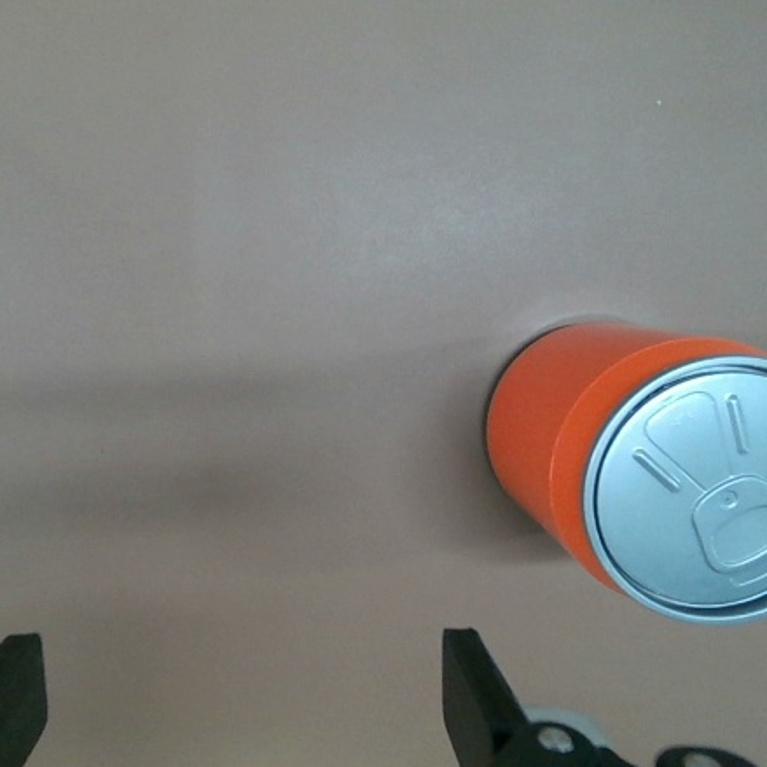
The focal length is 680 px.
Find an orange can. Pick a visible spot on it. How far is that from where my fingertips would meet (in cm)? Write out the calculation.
Where the fingertips would meet: pixel (244, 640), depth: about 16.4 cm
Orange can: pixel (678, 460), depth: about 39.9 cm
Ahead = object depth - fingertip depth = 39.9 - 16.4 = 23.5 cm
Right of the fingertips: about 24.3 cm
Down from the fingertips: about -2.0 cm
Total distance = sqrt(ahead^2 + right^2 + down^2) = sqrt(23.5^2 + 24.3^2 + (-2.0)^2) = 33.9 cm
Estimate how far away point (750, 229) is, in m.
0.567
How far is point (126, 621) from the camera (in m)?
0.654
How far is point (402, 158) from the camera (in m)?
0.570
